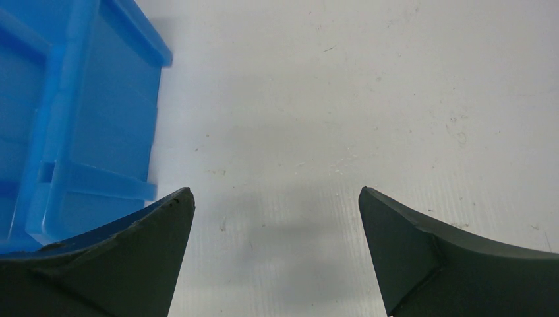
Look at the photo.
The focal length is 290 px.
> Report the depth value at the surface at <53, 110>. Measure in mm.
I'd say 164 mm.
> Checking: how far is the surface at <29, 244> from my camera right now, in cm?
Approximately 25.4 cm.
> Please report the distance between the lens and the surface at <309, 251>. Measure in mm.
The depth is 238 mm.
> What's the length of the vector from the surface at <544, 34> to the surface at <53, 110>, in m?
They're about 0.407 m apart.
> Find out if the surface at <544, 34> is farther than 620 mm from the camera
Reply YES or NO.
NO
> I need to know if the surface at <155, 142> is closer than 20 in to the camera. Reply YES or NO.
YES
